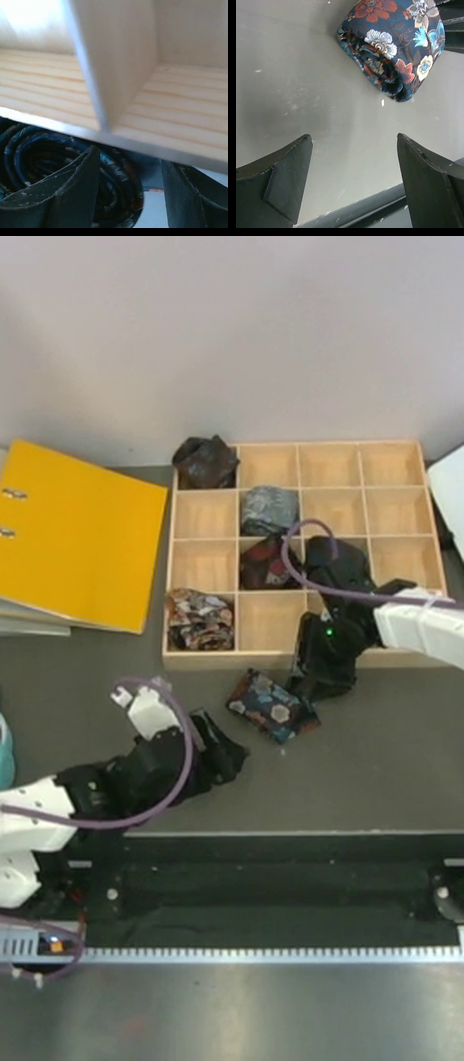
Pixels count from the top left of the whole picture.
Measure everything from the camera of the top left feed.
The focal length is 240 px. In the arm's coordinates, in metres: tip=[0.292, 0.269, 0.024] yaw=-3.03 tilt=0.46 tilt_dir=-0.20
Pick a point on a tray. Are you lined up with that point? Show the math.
Tray: pixel (112, 42)
Where the gripper would land: (136, 140)
Offset right in the picture ≈ 0.008 m (measured parallel to the ground, though from here the point appears left of the landing spot)
Offset up in the picture ≈ 0.085 m
Picture right, in the arm's axes = (cos(yaw), sin(yaw)) = (cos(-3.03), sin(-3.03)) = (-0.994, -0.111)
Picture up, in the arm's axes = (-sin(yaw), cos(yaw)) = (0.111, -0.994)
Move = offset right × picture right + offset up × picture up = 0.008 × (-0.994, -0.111) + 0.085 × (0.111, -0.994) = (0.001, -0.085) m
Target = tip + move = (0.292, 0.269) + (0.001, -0.085) = (0.293, 0.184) m
Distance to move = √(0.001² + (-0.085)²) = 0.085 m
Lined up (within 0.02 m)? 0.085 ≥ 0.02, so no
